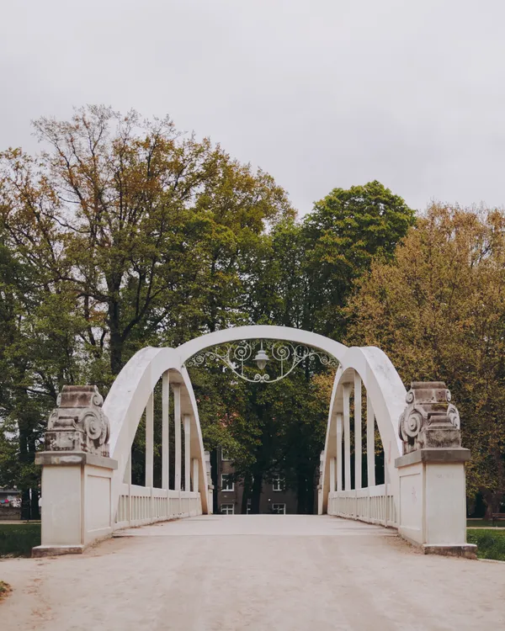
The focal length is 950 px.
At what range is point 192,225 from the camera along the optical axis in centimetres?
3047

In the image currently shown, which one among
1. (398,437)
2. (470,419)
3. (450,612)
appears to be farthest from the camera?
(470,419)

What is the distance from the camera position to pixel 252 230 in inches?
1346

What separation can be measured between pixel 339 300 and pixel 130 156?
10954 millimetres

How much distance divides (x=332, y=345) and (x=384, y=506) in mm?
6448

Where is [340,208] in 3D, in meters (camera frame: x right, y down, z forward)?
(3.16, -3.86, 34.09)

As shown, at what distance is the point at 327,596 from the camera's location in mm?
6480

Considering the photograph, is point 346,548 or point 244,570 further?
point 346,548

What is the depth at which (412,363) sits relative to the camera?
2344cm

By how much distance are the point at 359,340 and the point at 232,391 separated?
532 cm

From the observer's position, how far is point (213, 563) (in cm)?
802

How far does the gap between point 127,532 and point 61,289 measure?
48.3 feet

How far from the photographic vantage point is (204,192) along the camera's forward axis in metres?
32.2

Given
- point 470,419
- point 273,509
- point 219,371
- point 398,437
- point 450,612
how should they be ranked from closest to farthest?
point 450,612 < point 398,437 < point 470,419 < point 219,371 < point 273,509

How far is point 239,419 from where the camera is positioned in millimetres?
31953

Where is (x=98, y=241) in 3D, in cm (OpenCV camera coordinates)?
(-431, -207, 2664)

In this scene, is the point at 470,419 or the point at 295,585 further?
the point at 470,419

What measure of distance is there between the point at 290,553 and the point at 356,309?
74.4 feet

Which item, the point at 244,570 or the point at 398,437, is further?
the point at 398,437

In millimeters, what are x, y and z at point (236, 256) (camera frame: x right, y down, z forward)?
(-561, -2029, 32438)

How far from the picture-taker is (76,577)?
7.25 metres

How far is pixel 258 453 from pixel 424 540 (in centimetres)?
2718

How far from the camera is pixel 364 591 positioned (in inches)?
262
